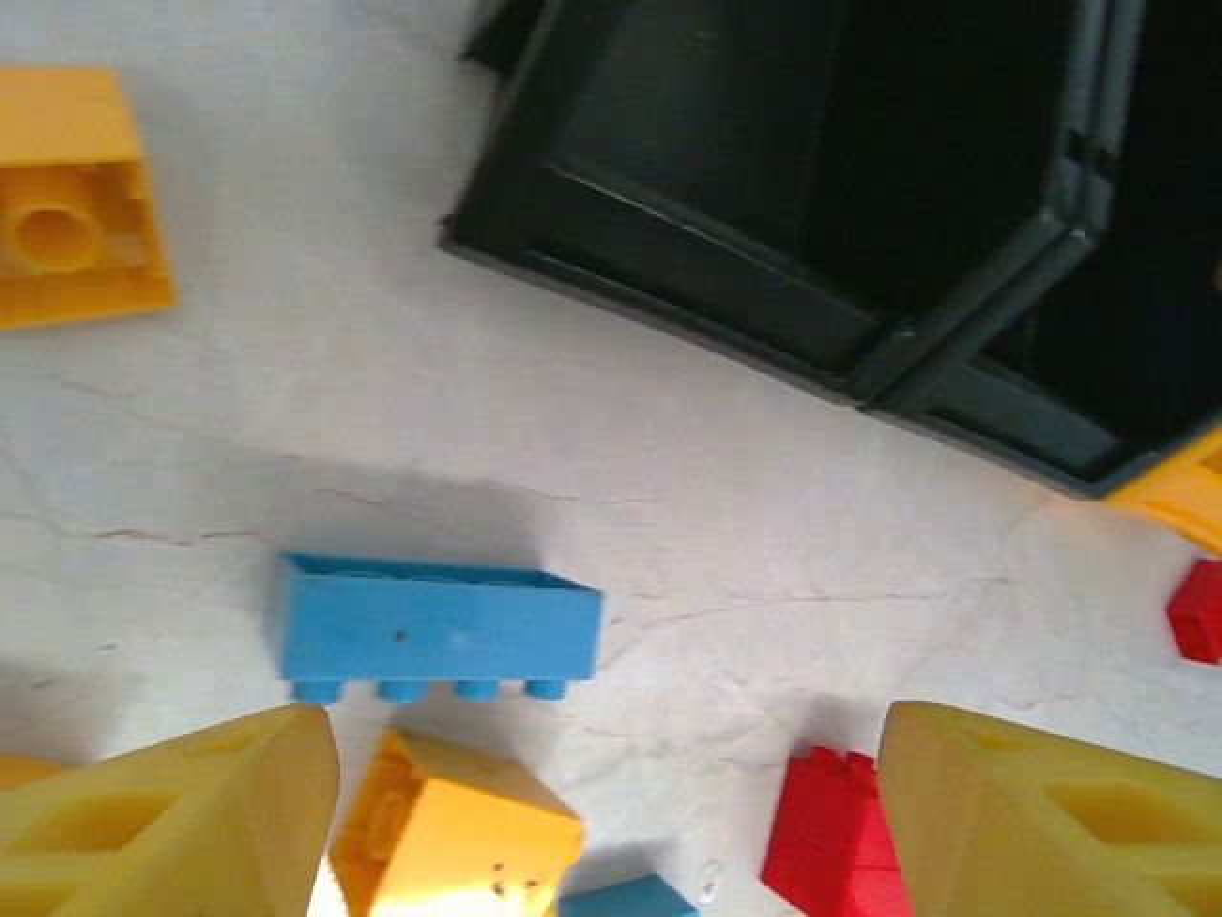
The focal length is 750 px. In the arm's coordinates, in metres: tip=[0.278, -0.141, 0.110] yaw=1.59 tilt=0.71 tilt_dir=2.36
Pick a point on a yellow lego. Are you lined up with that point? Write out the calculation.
Yellow lego: at (451, 831)
Going straight down, the gripper lands at: (438, 650)
Gap right in the image ≈ 0.002 m
Gap up in the image ≈ -0.036 m
Image right, in the arm's axes = (cos(yaw), sin(yaw)) = (cos(1.59), sin(1.59)) = (-0.019, 1.000)
Image up, in the arm's axes = (-sin(yaw), cos(yaw)) = (-1.000, -0.019)
Move = gap right × image right + gap up × image up = 0.002 × (-0.019, 1.000) + (-0.036) × (-1.000, -0.019) = (0.036, 0.003) m
Goal = tip + move = (0.278, -0.141) + (0.036, 0.003) = (0.314, -0.138) m
Length of the move = √(0.036² + 0.003²) = 0.036 m
Lined up (within 0.02 m)? 0.036 ≥ 0.02, so no
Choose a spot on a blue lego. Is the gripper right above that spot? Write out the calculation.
Blue lego: at (401, 625)
Going straight down, the gripper lands at: (438, 650)
Gap right in the image ≈ -0.008 m
Gap up in the image ≈ 0.005 m
Image right, in the arm's axes = (cos(yaw), sin(yaw)) = (cos(1.59), sin(1.59)) = (-0.019, 1.000)
Image up, in the arm's axes = (-sin(yaw), cos(yaw)) = (-1.000, -0.019)
Move = gap right × image right + gap up × image up = -0.008 × (-0.019, 1.000) + 0.005 × (-1.000, -0.019) = (-0.005, -0.008) m
Goal = tip + move = (0.278, -0.141) + (-0.005, -0.008) = (0.273, -0.149) m
Length of the move = √((-0.005)² + (-0.008)²) = 0.009 m
Lined up (within 0.02 m)? 0.009 < 0.02, so yes
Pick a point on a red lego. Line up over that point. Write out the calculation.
Red lego: at (829, 860)
Going straight down, the gripper lands at: (438, 650)
Gap right in the image ≈ 0.116 m
Gap up in the image ≈ -0.075 m
Image right, in the arm's axes = (cos(yaw), sin(yaw)) = (cos(1.59), sin(1.59)) = (-0.019, 1.000)
Image up, in the arm's axes = (-sin(yaw), cos(yaw)) = (-1.000, -0.019)
Move = gap right × image right + gap up × image up = 0.116 × (-0.019, 1.000) + (-0.075) × (-1.000, -0.019) = (0.073, 0.117) m
Goal = tip + move = (0.278, -0.141) + (0.073, 0.117) = (0.351, -0.024) m
Length of the move = √(0.073² + 0.117²) = 0.138 m
Already lined up (within 0.02 m)? 0.138 ≥ 0.02, so no
